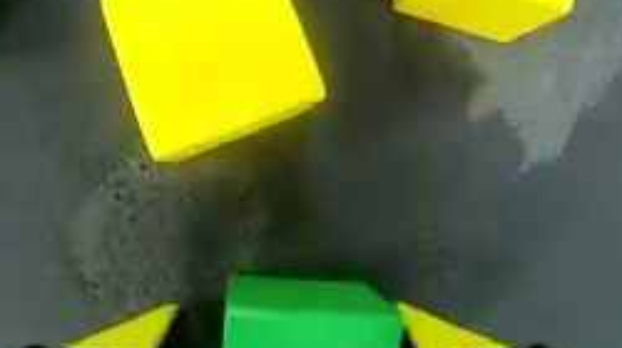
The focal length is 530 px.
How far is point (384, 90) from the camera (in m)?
0.11
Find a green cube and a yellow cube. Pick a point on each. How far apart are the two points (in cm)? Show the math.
Green cube: pixel (307, 346), depth ≈ 7.9 cm
Yellow cube: pixel (207, 41), depth ≈ 7.8 cm
Gap in the image plane ≈ 5.0 cm
Depth gap = 7.9 − 7.8 = 0.1 cm
Total distance = √(gap in the image plane² + depth gap²) = √(5.0² + 0.1²) = 5.0 cm
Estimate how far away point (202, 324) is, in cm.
10.4
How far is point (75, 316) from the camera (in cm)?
10.1
